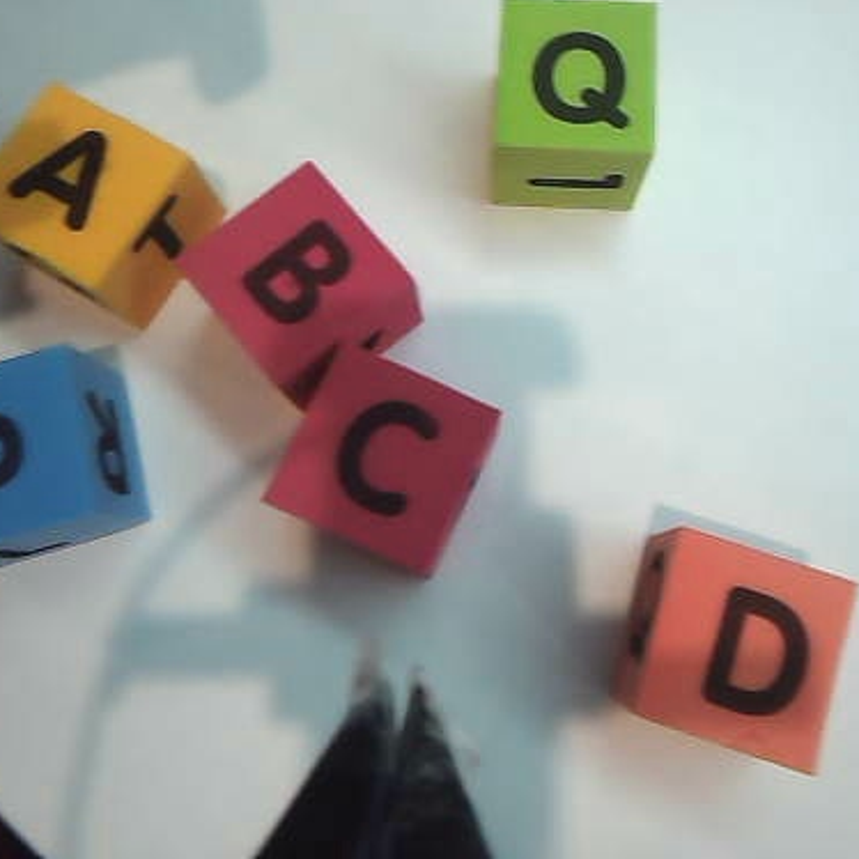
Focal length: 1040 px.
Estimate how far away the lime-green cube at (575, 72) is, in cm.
34.0
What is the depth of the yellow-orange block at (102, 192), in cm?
30.6
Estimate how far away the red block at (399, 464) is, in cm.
29.1
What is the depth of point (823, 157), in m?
0.37
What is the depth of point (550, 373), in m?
0.35
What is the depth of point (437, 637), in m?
0.33
